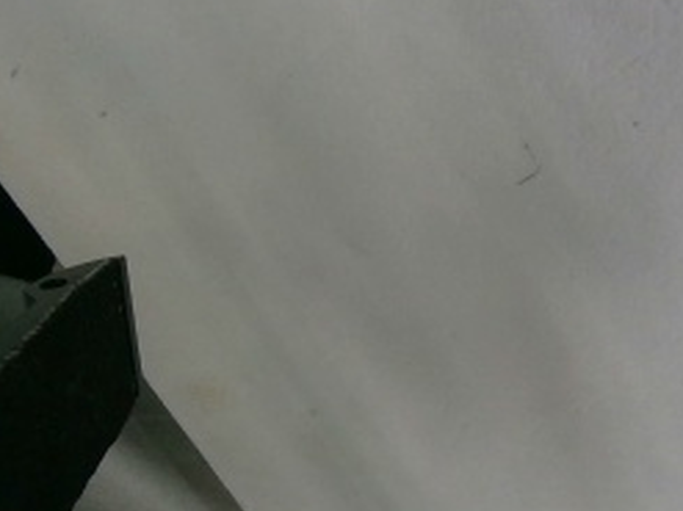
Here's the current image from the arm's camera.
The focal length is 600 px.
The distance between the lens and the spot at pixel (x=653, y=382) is 14.0 cm.
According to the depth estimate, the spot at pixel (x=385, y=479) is 15.4 cm from the camera.
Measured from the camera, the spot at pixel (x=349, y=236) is 13.8 cm away.
